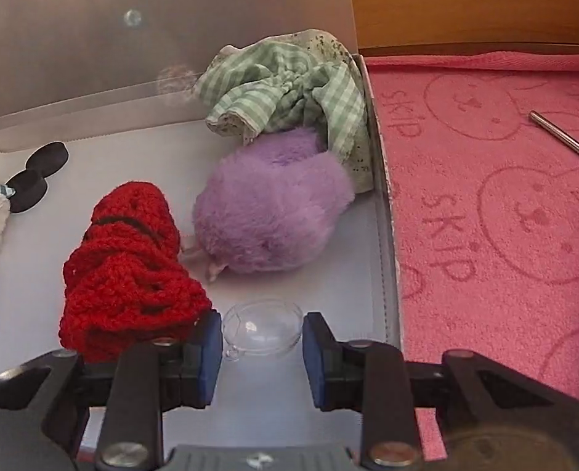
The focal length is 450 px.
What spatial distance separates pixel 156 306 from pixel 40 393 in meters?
0.083

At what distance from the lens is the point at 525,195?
215 millimetres

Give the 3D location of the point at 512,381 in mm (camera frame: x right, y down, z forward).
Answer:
(42, 28, 77)

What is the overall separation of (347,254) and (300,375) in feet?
0.198

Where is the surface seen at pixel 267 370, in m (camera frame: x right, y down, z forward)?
(-0.008, 0.052, 0.171)

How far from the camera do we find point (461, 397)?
7.5 centimetres

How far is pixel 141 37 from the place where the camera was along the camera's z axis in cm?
29.3

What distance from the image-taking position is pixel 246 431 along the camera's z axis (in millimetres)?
155

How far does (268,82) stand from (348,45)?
8.4cm

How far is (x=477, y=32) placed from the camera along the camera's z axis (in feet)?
0.985

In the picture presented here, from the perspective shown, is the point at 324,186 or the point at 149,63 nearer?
the point at 324,186

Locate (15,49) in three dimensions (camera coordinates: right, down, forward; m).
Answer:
(-0.216, -0.146, 0.295)

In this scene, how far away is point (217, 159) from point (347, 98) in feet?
0.304

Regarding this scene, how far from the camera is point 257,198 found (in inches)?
7.16

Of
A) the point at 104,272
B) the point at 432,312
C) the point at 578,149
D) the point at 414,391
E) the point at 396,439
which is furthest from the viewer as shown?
the point at 578,149

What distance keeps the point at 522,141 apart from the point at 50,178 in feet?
1.000

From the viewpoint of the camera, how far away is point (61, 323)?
0.489 ft

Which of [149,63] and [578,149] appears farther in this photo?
[149,63]

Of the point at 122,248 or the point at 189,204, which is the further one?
the point at 189,204

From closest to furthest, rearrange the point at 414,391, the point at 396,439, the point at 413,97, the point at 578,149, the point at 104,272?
the point at 396,439 → the point at 414,391 → the point at 104,272 → the point at 578,149 → the point at 413,97

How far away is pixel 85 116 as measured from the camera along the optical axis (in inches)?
11.67

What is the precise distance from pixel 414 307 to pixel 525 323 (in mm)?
49

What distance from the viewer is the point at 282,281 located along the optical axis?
0.198m
